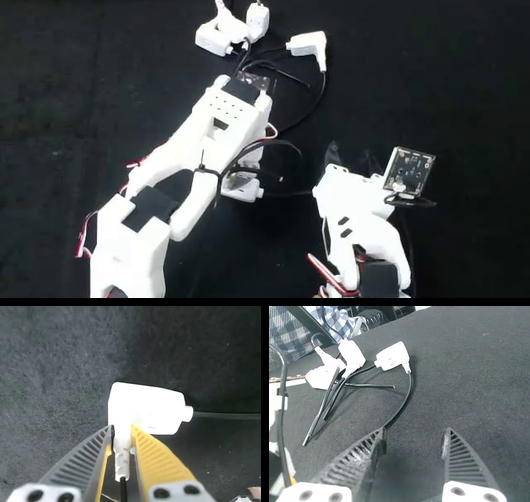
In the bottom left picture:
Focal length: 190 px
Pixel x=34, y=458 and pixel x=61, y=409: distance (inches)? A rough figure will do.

4 in

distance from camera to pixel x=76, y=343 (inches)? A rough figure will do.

5 in

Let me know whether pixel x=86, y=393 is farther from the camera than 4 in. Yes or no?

yes

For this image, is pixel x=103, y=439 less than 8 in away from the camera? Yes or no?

yes

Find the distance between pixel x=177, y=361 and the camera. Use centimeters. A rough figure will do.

14 cm

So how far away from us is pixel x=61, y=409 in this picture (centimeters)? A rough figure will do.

18 cm

